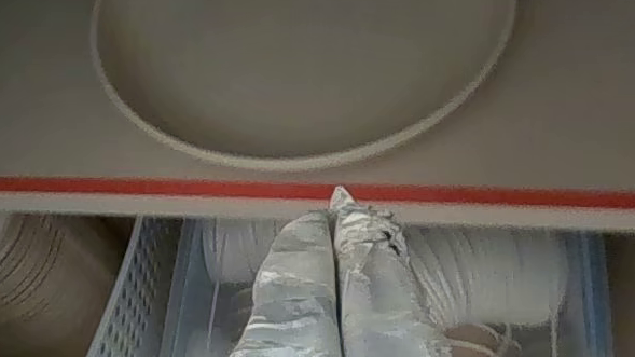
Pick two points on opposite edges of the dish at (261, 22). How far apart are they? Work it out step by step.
Physical span ≈ 20.1 cm
Endpoints: (91, 22), (514, 22)
Apparent span = 514 - 91 = 423 px
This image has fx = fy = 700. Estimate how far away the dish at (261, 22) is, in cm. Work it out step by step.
Distance = focal length × physical span / apparent span = 700 × 20.1 / 423 = 33.3 cm
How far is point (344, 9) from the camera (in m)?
0.36
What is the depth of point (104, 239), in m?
0.57
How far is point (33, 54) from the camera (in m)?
0.38
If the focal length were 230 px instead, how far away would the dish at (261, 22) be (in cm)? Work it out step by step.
Distance = focal length × physical span / apparent span = 230 × 20.1 / 423 = 10.9 cm
